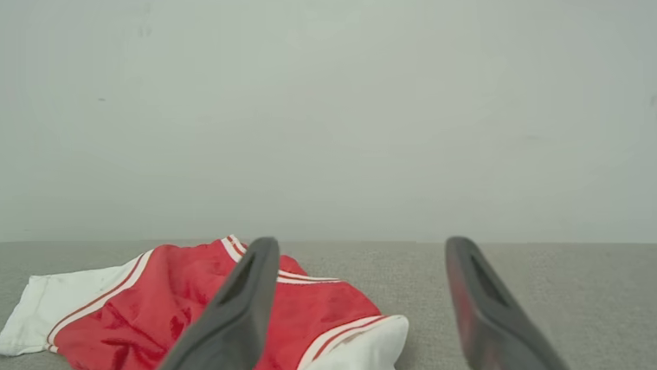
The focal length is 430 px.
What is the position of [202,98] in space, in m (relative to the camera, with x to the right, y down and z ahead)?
(-0.190, -0.131, 0.677)

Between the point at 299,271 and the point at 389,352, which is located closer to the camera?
the point at 389,352

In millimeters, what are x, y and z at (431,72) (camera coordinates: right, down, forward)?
(142, -154, 588)

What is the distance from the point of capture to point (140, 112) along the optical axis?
708mm

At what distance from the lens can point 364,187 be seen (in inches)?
26.24

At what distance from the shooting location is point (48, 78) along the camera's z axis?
72.6 cm

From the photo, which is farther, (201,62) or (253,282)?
(201,62)

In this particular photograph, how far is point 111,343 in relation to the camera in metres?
0.303

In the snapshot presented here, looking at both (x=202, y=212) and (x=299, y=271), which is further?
(x=202, y=212)

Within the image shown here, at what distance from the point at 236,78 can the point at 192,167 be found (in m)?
0.170

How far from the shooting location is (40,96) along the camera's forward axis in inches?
29.25

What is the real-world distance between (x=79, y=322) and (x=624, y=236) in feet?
2.273

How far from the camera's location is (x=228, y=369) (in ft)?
0.248

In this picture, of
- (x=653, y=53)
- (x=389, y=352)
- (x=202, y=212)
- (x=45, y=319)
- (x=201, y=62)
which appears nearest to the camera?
(x=389, y=352)

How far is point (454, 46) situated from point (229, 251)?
392 mm

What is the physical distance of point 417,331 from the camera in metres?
0.310

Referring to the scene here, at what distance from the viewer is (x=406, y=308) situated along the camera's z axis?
33.9 cm

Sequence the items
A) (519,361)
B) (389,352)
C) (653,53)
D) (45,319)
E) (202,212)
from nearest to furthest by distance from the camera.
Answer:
(519,361)
(389,352)
(45,319)
(653,53)
(202,212)

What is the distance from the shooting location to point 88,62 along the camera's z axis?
70.1 centimetres

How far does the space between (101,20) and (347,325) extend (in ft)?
2.062

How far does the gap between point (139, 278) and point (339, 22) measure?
0.409 meters

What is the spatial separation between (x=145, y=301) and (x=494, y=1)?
0.523 meters

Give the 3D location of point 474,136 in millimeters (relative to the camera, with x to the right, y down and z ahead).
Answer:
(209, -70, 601)
